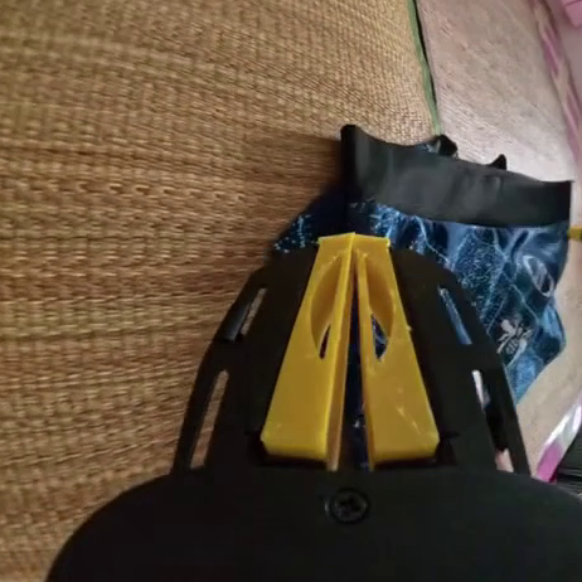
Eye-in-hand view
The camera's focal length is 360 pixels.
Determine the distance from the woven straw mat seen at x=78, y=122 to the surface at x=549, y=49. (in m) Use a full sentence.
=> The distance from the woven straw mat seen at x=78, y=122 to the surface at x=549, y=49 is 1.807 m.
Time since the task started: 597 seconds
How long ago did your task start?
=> The task started 597 seconds ago.
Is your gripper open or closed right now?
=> My gripper is closed, or very nearly so, with its two fingers close together.
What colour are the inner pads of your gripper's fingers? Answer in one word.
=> Yellow
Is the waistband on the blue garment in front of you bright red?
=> No, the waistband on the blue garment is black.
